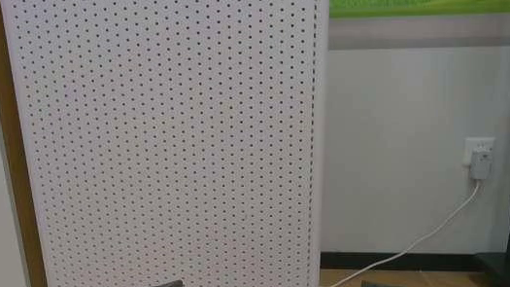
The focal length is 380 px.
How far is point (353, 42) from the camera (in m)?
1.095
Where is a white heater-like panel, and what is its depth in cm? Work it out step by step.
Location: (164, 137)
Edge pixels: (26, 154), (321, 154)
Apparent size = 321 - 26 = 295 px
Physical size ≈ 54.1 cm
Distance = focal length × physical size / apparent size = 380 × 54.1 / 295 = 69.7 cm
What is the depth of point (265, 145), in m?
0.672
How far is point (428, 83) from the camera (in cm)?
111.0
